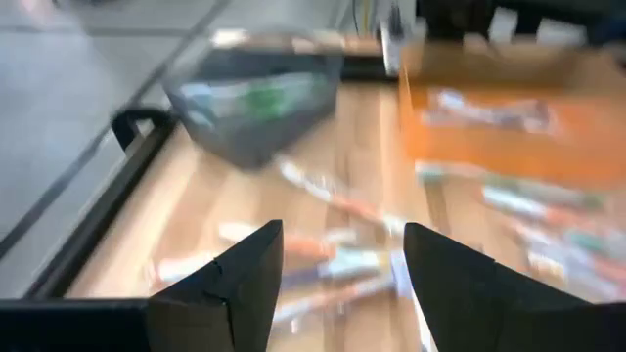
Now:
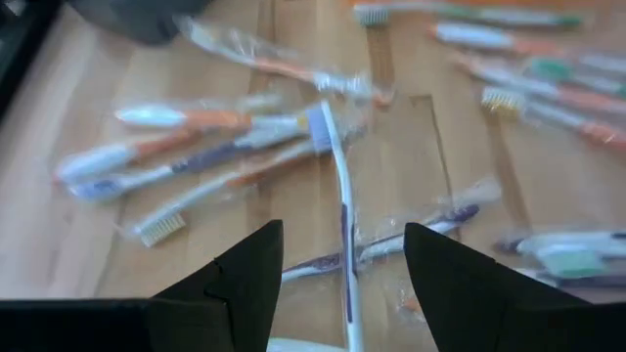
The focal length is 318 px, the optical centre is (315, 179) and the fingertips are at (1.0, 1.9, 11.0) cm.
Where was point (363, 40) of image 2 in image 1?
[422, 193]
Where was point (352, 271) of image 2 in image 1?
out of view
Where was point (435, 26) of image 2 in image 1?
[481, 190]
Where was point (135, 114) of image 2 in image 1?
[230, 229]
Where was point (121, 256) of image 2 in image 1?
out of view
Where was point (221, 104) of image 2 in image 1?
[301, 232]
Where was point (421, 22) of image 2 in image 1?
[469, 185]
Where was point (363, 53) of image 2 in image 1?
[422, 203]
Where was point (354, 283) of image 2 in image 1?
out of view
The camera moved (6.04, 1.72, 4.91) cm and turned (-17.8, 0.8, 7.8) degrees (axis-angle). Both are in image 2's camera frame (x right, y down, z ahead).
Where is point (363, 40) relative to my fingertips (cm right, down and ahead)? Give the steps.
Match in image 1: (422, 193)
Lens distortion: small
Without the rotation = (422, 193) rotated by (17.8, -0.8, -7.8) degrees = (416, 77)
Parallax in x = 416 - 363 = 53 px
Pixels from centre = 416 - 315 = 101 px
Depth = (focal length × move right - pixels from centre × move ahead) / parallax = (318 × 6.04 - 101 × 4.91) / 53 = (1920.72 - 495.91) / 53 = 1424.81 / 53 = 26.9 cm
Right of the camera = (x - centre x) × depth / focal length = (363 - 315) × 26.9 / 318 = 4.1 cm
Down from the camera = (y - centre y) × depth / focal length = (40 - 179) × 26.9 / 318 = -11.8 cm
Offset = (right, down, depth) - fingertips = (4.1, -11.8, 26.9) - (1.0, 1.9, 11.0) = (3.1, -13.7, 15.9) cm
Would the fingertips close on that exact spot? no
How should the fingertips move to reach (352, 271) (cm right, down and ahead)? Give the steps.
Match in image 1: out of view, so can't triangulate
Depth by eye ≈ 16.3 cm
Right of the camera = (x - centre x) × depth / focal length = (352 - 315) × 16.3 / 318 = 1.9 cm
Down from the camera = (y - centre y) × depth / focal length = (271 - 179) × 16.3 / 318 = 4.7 cm
Offset = (right, down, depth) - fingertips = (1.9, 4.7, 16.3) - (1.0, 1.9, 11.0) = (0.9, 2.8, 5.3) cm
Would the fingertips close on that exact spot? no
